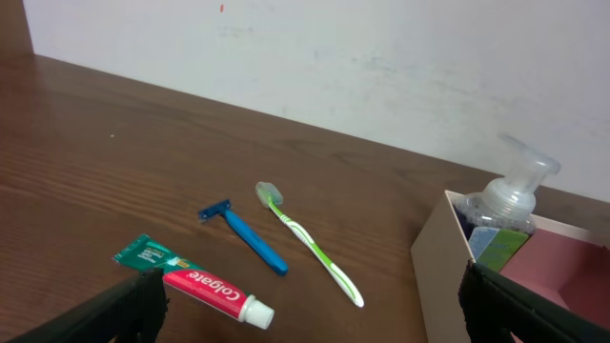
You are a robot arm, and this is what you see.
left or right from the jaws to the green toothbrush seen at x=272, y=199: Left
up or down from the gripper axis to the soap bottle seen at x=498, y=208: Down
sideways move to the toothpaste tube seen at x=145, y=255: 14.4 centimetres left
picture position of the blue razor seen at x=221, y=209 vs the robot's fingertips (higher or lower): Higher
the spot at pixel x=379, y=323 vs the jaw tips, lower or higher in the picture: Lower
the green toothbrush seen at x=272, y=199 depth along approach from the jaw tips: 25.5 centimetres
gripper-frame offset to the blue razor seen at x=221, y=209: 9.6 centimetres left; 11.7 centimetres down; 22.1 centimetres forward
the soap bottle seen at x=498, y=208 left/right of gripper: Right
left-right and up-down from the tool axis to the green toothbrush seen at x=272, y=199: 4.4 centimetres left; 12.5 centimetres down
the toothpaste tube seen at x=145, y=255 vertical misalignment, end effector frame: 11.5 centimetres down
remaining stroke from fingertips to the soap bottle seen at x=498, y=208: 17.2 centimetres
